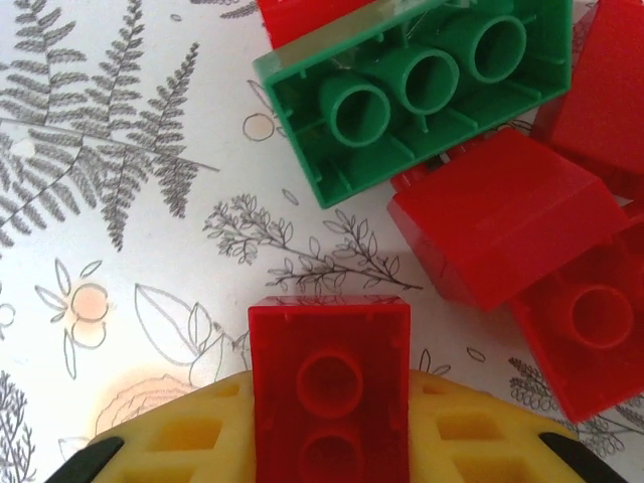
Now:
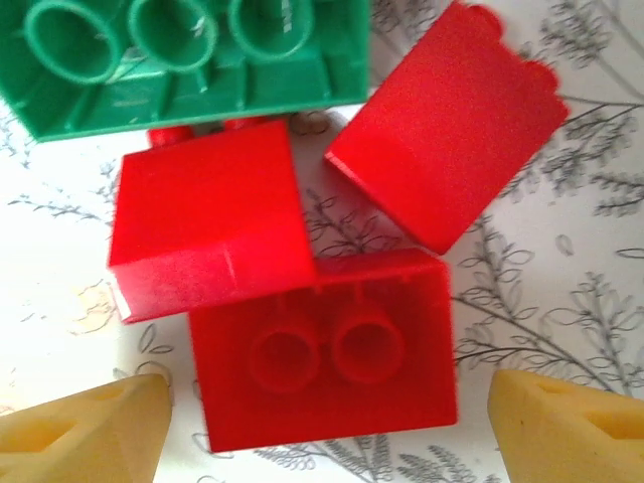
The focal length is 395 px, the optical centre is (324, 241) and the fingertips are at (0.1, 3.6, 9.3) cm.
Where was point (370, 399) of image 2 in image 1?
out of view
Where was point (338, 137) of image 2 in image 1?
[555, 124]
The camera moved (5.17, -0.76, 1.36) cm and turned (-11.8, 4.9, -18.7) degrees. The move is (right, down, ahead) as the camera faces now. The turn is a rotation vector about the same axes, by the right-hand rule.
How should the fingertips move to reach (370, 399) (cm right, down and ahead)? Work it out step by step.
Same point in image 1: out of view, so can't triangulate
Depth by eye ~ 7.3 cm
Right of the camera = (x - centre x) * depth / focal length = (370 - 324) * 7.3 / 395 = 0.9 cm
Down from the camera = (y - centre y) * depth / focal length = (399 - 241) * 7.3 / 395 = 2.9 cm
Offset = (right, down, depth) - fingertips = (0.9, 2.9, 7.3) - (0.1, 3.6, 9.3) = (0.8, -0.7, -2.0) cm
Would the fingertips close on that exact spot? maybe
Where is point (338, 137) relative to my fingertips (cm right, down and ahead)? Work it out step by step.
Same point in image 1: (555, 124)
Lens distortion: small
With the camera's turn undone = (555, 124) rotated by (11.8, -4.9, 18.7) degrees = (563, 118)
Parallax in x = 563 - 338 = 225 px
Pixels from centre = 563 - 324 = 239 px
Depth = (focal length * move right - pixels from centre * move ahead) / parallax = (395 * 5.17 - 239 * 1.36) / 225 = (2042.15 - 325.04) / 225 = 1717.11 / 225 = 7.6 cm
Right of the camera = (x - centre x) * depth / focal length = (338 - 324) * 7.6 / 395 = 0.3 cm
Down from the camera = (y - centre y) * depth / focal length = (137 - 241) * 7.6 / 395 = -2.0 cm
Offset = (right, down, depth) - fingertips = (0.3, -2.0, 7.6) - (0.1, 3.6, 9.3) = (0.2, -5.6, -1.7) cm
Would the fingertips close on that exact spot? no
